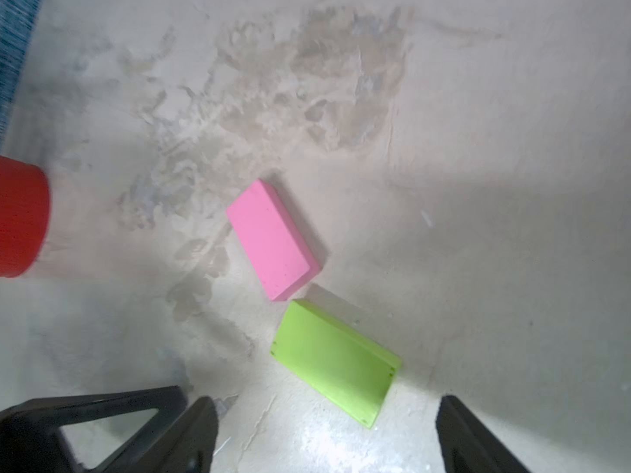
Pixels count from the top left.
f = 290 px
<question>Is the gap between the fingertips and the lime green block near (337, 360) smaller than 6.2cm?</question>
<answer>yes</answer>
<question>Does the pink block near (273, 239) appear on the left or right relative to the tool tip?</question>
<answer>That's left.</answer>
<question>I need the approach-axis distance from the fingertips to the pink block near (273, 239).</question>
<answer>The pink block near (273, 239): 8.3cm.</answer>
